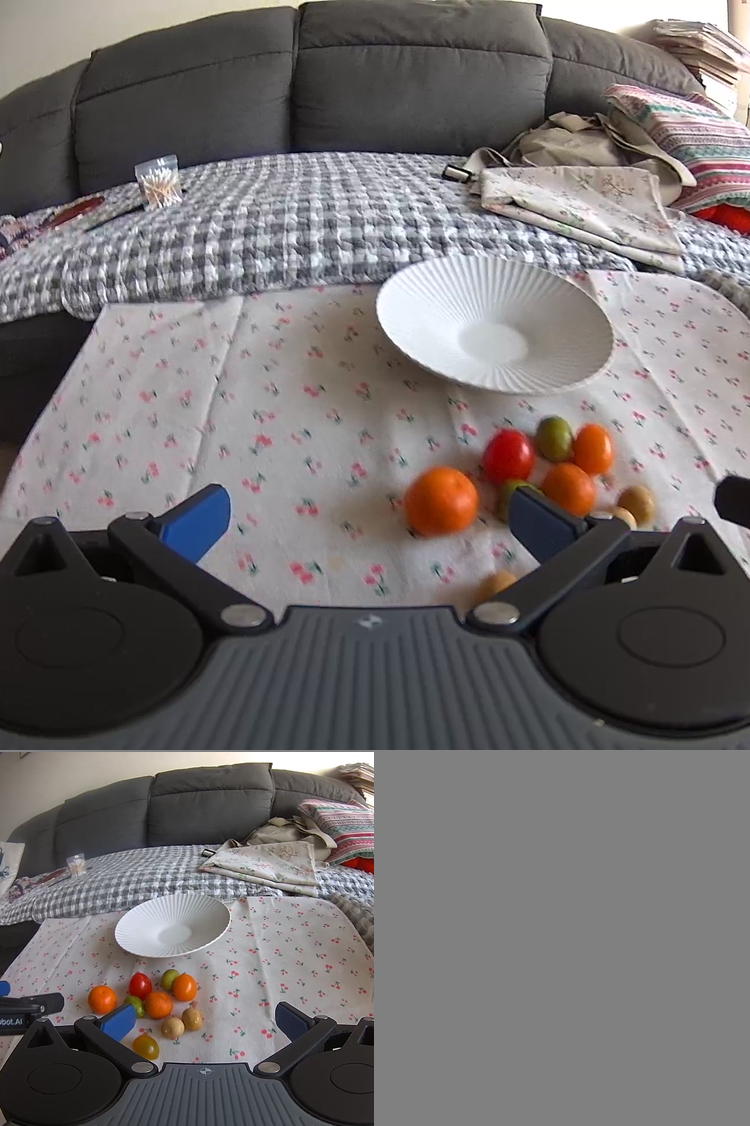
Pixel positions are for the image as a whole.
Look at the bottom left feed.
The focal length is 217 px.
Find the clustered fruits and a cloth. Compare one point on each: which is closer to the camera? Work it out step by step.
Clustered fruits: at (159, 1004), depth: about 26.2 cm
Cloth: at (293, 955), depth: about 34.3 cm
Compare the depths: 26.2 < 34.3
Answer: clustered fruits
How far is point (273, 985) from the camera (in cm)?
30.0
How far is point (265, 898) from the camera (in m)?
0.463
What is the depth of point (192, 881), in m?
0.515
